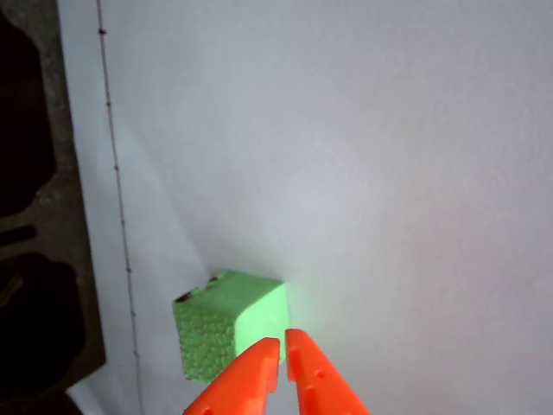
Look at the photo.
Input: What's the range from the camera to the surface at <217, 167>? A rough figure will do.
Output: Estimated at 0.12 m.
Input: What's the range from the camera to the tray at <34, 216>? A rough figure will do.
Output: Estimated at 0.18 m.
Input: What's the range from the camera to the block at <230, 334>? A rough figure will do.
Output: Estimated at 0.10 m.
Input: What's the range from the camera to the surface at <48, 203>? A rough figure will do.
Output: Estimated at 0.18 m.
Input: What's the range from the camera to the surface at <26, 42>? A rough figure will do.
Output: Estimated at 0.16 m.
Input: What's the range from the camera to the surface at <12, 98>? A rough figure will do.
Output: Estimated at 0.16 m.
